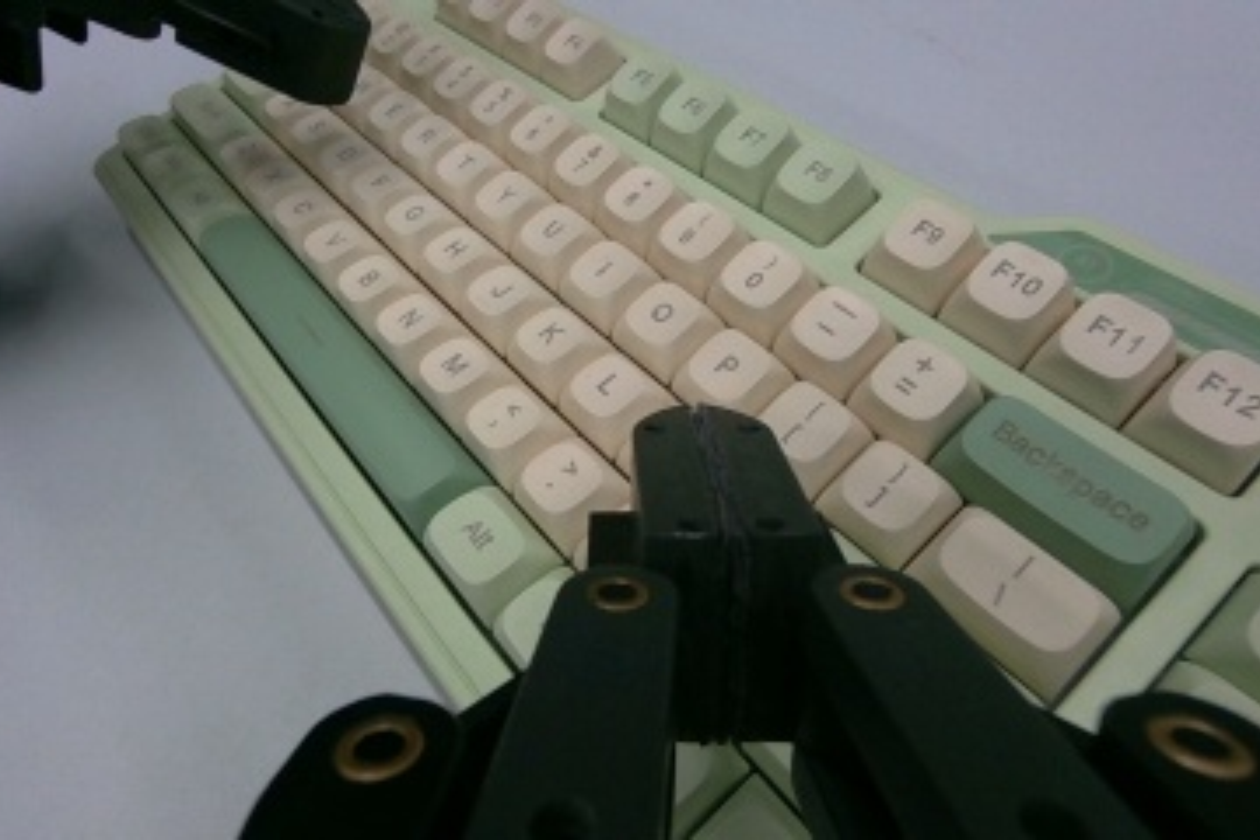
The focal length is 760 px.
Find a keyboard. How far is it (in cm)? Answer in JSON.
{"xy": [509, 253], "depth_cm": 18.2}
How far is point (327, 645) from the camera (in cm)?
16.0
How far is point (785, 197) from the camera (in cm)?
16.3
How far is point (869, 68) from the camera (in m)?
0.240
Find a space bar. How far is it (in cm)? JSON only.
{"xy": [404, 449], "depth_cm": 15.2}
